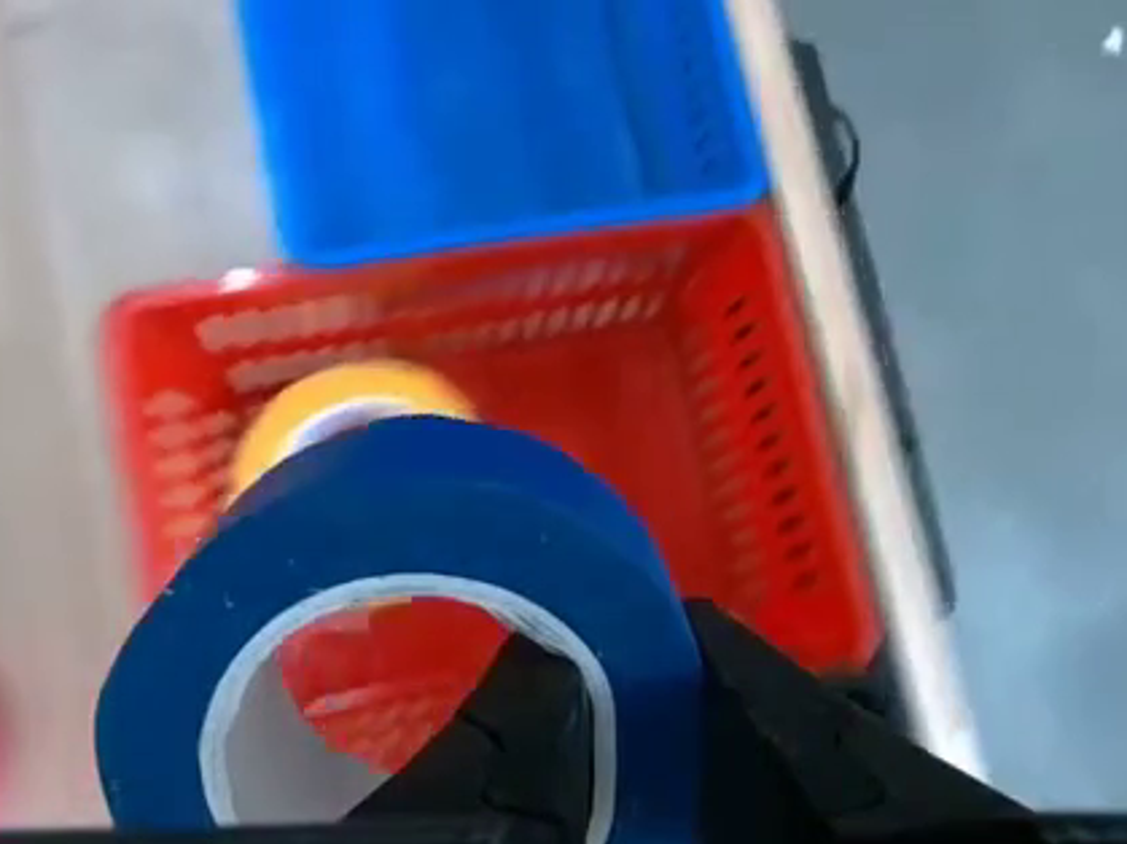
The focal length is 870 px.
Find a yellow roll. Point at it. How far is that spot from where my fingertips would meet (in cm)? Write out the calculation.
Where the fingertips would meet: pixel (640, 630), depth: about 10.9 cm
Yellow roll: pixel (326, 412), depth: about 21.4 cm
Ahead = object depth - fingertip depth = 21.4 - 10.9 = 10.5 cm
Right of the fingertips: about -6.7 cm
Down from the fingertips: about -3.6 cm
Straight-line distance = sqrt(ahead^2 + right^2 + down^2) = sqrt(10.5^2 + (-6.7)^2 + (-3.6)^2) = 13.0 cm
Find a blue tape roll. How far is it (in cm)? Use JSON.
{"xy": [399, 633], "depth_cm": 23.1}
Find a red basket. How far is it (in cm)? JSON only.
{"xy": [741, 404], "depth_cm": 22.3}
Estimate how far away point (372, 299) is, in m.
0.202
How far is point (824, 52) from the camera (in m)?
1.252
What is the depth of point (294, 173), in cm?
19.3
